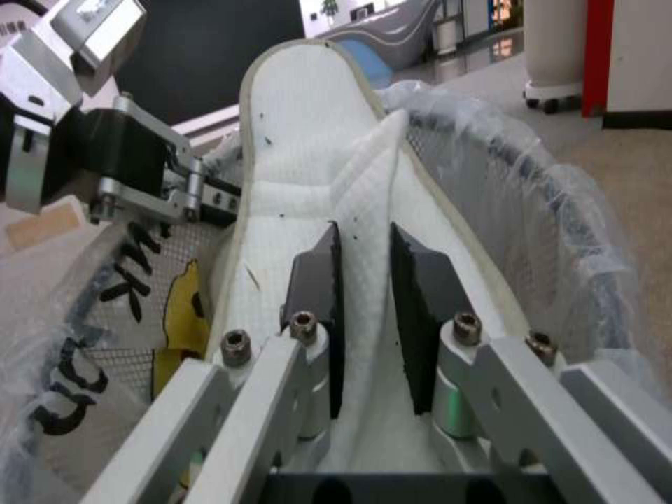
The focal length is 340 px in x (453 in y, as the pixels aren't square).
Question: Estimate depth: the white slipper @ (308, 175).
Answer: 15.9 centimetres

Question: quick check: the surface at (494, 71) or the surface at (575, 133) closer to cam?
Answer: the surface at (575, 133)

Question: How far does the camera sit from the surface at (303, 82)?
Answer: 19.2 centimetres

Question: What's the distance between the surface at (575, 133) and the surface at (494, 71)?
Answer: 234.4 centimetres

Question: Which one is farther, camera-wise: the surface at (348, 91) or the surface at (216, 270)?
Answer: the surface at (216, 270)

Question: Which is closer to where the photo was taken from, the surface at (155, 283) or the surface at (65, 43)?
Answer: the surface at (65, 43)

Question: Kindly provide the distance between the white slipper @ (308, 175) and the surface at (216, 270).
Answer: 11.0 centimetres

Question: What is the Euclidean distance between the surface at (65, 43) and the surface at (155, 283)?
Answer: 10.5 centimetres

